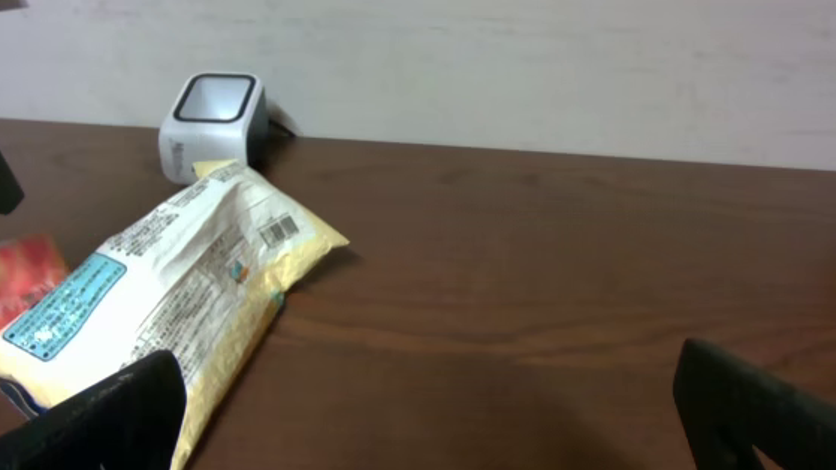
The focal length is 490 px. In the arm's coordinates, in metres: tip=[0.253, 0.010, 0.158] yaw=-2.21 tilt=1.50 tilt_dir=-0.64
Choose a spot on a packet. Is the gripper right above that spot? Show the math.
Packet: pixel (186, 280)
Spot straight below the gripper: below the picture
Offset right in the picture ~ -0.133 m
Offset up in the picture ~ 0.158 m
Picture right, in the arm's axes = (cos(yaw), sin(yaw)) = (cos(-2.21), sin(-2.21)) = (-0.597, -0.803)
Picture up, in the arm's axes = (-sin(yaw), cos(yaw)) = (0.803, -0.597)
Move = offset right * picture right + offset up * picture up = -0.133 * (-0.597, -0.803) + 0.158 * (0.803, -0.597) = (0.206, 0.012) m
Target = tip + move = (0.253, 0.010) + (0.206, 0.012) = (0.459, 0.022) m
Distance to move = sqrt(0.206**2 + 0.012**2) = 0.206 m
Lined up (within 0.02 m)? 0.206 >= 0.02, so no
